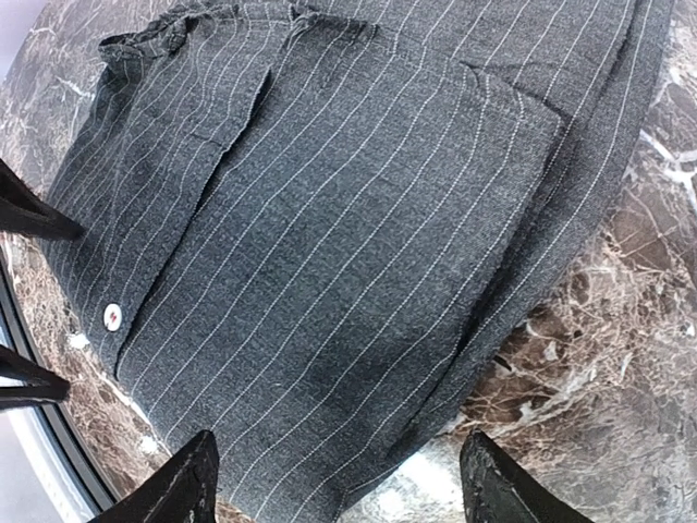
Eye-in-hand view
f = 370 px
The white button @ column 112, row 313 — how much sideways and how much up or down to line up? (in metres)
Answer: Left 0.099 metres, then up 0.006 metres.
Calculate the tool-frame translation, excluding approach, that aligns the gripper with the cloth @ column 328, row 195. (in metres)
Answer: Left 0.004 metres, then up 0.053 metres.
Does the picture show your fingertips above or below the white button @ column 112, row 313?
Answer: Below.
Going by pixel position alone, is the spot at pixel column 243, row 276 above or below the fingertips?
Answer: Above.
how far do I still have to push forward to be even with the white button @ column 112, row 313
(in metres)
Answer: About 0.056 metres.
